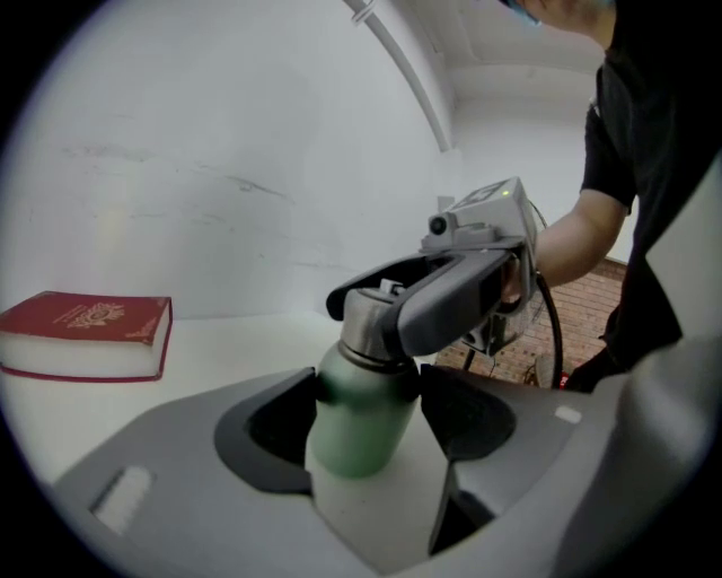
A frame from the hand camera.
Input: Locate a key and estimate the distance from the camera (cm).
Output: This image doesn't seem to have a key in it.
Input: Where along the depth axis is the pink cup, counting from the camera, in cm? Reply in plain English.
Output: There isn't a pink cup in this view.
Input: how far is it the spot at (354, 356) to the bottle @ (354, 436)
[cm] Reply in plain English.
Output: Straight line: 6.1 cm.
